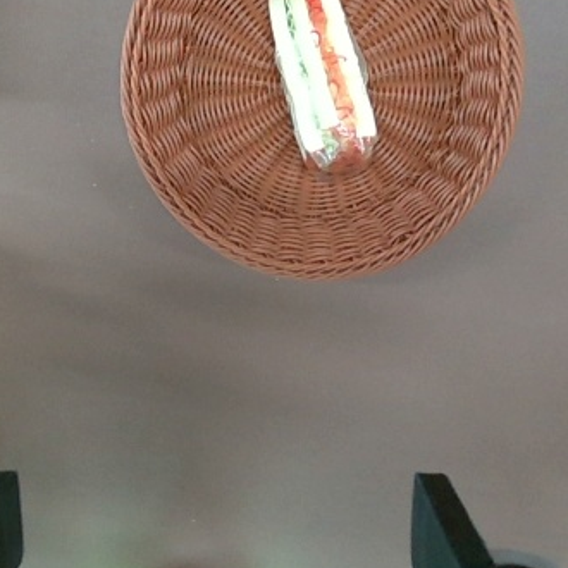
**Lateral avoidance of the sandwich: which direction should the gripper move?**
Left.

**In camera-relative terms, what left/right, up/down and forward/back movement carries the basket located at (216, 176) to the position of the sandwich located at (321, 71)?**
7.9 cm to the right, 5.4 cm up, 11.2 cm back.

